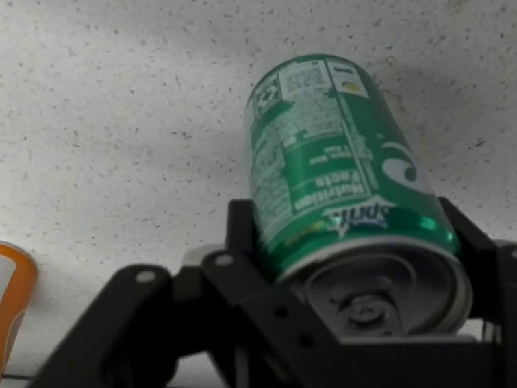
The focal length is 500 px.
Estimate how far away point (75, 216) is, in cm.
33.3
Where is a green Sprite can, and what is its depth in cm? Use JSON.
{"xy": [356, 236], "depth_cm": 12.4}
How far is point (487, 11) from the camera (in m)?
0.258
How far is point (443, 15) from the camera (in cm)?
25.9
